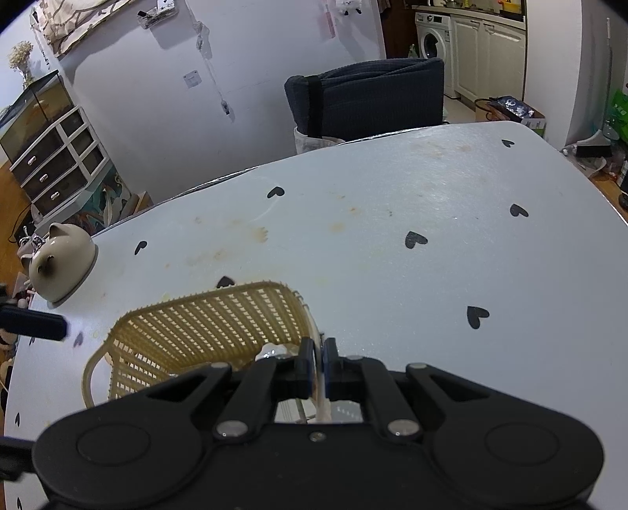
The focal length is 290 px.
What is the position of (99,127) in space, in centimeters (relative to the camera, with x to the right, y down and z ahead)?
(-86.1, -56.9, 79.2)

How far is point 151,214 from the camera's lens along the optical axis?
48.9cm

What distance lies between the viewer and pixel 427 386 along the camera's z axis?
0.072m

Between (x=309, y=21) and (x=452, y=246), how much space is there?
2.950 feet

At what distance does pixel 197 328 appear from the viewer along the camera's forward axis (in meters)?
0.206

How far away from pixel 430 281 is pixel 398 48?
9.728 ft

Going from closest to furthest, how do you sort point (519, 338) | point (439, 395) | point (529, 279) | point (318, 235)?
point (439, 395)
point (519, 338)
point (529, 279)
point (318, 235)

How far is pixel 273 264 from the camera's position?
345 mm

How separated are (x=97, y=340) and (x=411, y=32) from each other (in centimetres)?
321.7

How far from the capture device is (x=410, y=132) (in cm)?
46.7

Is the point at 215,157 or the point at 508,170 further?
the point at 215,157

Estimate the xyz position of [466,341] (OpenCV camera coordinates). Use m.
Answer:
(0.134, 0.064, 0.240)

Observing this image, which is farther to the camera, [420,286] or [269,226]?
[269,226]

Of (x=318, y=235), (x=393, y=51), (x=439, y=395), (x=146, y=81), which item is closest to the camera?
(x=439, y=395)

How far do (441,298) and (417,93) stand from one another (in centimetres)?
52.2

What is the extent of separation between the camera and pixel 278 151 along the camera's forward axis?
1.062 metres

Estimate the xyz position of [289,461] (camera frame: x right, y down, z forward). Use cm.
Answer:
(-0.6, 3.6, 4.7)

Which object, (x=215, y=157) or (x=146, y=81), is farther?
(x=215, y=157)

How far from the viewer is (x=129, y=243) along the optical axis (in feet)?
1.491

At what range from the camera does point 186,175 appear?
1064mm

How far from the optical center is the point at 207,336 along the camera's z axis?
21.1 cm

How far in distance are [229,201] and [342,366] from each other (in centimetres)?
41.2

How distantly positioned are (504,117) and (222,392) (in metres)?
1.790
